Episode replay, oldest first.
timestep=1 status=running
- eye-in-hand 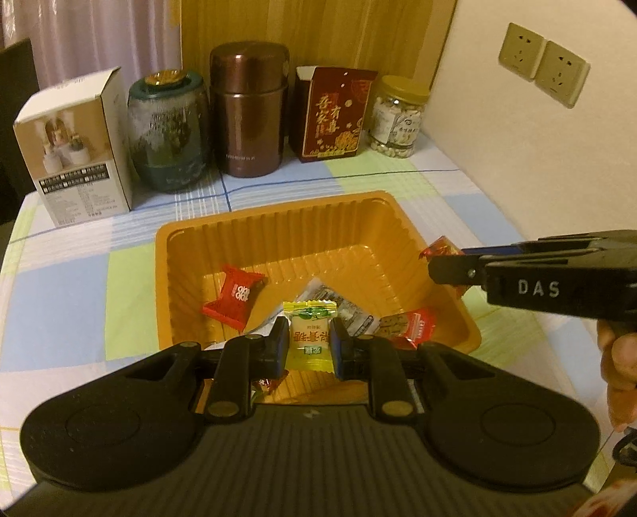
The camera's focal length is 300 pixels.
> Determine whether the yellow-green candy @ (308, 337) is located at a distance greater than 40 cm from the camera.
No.
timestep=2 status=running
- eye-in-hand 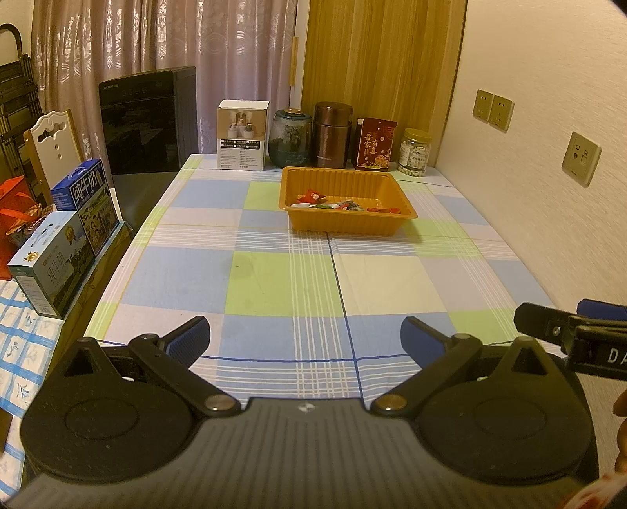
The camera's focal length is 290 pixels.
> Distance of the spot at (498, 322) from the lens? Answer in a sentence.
The camera is separated from the spot at (498, 322) by 41.6 cm.
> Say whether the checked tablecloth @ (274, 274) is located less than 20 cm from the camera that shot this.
No.
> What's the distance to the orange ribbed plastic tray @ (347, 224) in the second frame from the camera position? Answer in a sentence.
The picture puts the orange ribbed plastic tray @ (347, 224) in the second frame at a depth of 57.0 cm.
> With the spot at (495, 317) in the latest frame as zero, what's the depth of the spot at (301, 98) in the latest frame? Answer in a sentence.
The additional distance from the camera to the spot at (301, 98) in the latest frame, beyond the spot at (495, 317) in the latest frame, is 37.9 cm.
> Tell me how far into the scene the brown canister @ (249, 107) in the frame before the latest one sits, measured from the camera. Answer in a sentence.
In camera coordinates, the brown canister @ (249, 107) in the frame before the latest one has a depth of 35.9 cm.
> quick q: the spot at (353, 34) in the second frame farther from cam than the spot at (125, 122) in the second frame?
No.
